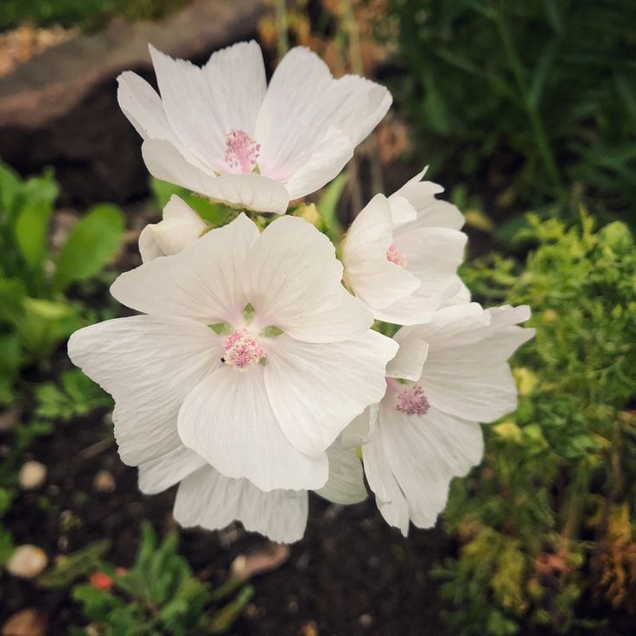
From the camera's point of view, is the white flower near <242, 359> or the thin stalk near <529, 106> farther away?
Between the thin stalk near <529, 106> and the white flower near <242, 359>, the more distant from the lens is the thin stalk.
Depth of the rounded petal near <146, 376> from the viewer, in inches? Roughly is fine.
The rounded petal near <146, 376> appears at a camera distance of 6 in.
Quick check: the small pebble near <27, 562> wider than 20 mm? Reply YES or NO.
NO
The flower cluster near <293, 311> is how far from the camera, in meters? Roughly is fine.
The depth of the flower cluster near <293, 311> is 0.16 m.
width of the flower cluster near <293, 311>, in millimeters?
A gripper closing on the flower cluster near <293, 311> needs an opening of about 88 mm.
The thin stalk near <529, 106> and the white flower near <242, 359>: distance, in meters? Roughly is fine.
Straight-line distance, the thin stalk near <529, 106> to the white flower near <242, 359>: 0.16 m.
